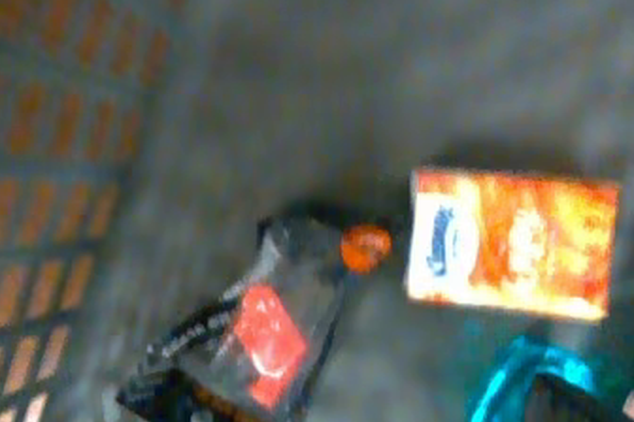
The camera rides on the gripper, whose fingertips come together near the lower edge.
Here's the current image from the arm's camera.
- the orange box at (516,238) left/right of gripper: right
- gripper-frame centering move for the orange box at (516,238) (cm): right: 10.0, then down: 4.6
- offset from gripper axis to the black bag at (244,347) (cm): left: 0.4, then down: 10.1
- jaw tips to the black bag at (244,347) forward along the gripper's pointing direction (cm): 13.4
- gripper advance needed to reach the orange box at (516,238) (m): 0.131
